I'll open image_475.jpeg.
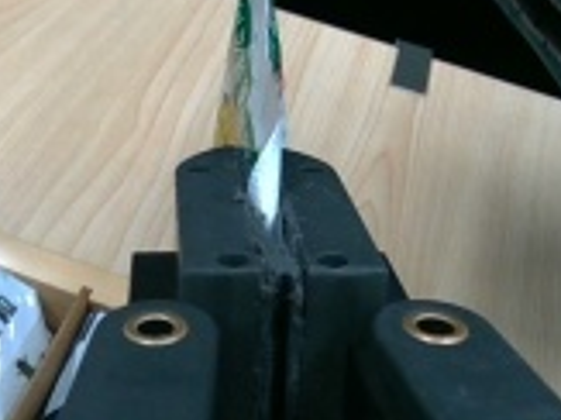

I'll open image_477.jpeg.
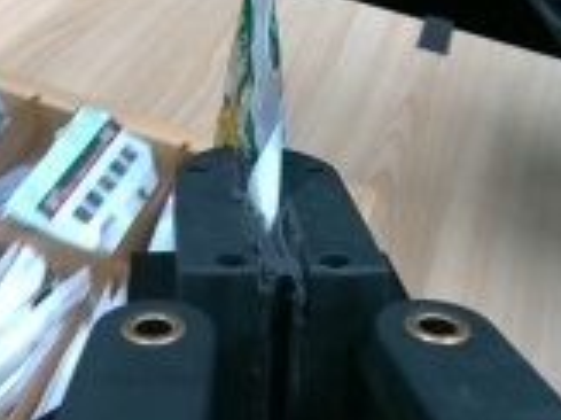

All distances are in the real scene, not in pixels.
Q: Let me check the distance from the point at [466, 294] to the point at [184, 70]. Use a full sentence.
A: distance from the point at [466, 294] to the point at [184, 70] is roughly 221mm
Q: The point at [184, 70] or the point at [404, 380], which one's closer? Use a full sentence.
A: In the comparison between the point at [404, 380] and the point at [184, 70], the closer to the camera is the point at [404, 380].
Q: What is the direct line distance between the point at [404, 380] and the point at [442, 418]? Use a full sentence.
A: Between the point at [404, 380] and the point at [442, 418], the distance is 7mm.
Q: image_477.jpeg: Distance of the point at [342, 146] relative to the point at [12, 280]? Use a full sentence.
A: The point at [12, 280] and the point at [342, 146] sit about 238mm from each other.
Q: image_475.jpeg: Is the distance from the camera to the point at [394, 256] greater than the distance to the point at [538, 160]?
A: No
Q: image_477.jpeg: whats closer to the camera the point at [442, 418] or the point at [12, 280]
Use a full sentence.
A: Between the point at [442, 418] and the point at [12, 280], the lens is nearest to the point at [442, 418].
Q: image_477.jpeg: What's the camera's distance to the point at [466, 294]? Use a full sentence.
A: The point at [466, 294] is at a depth of 374mm.
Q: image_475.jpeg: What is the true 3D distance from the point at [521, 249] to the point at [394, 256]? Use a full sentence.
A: The actual distance between the point at [521, 249] and the point at [394, 256] is close to 66mm.
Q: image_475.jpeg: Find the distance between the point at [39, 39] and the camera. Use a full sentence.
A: The point at [39, 39] sits 404mm from the camera.
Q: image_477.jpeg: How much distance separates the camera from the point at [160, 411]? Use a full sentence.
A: In camera coordinates, the point at [160, 411] has a depth of 65mm.
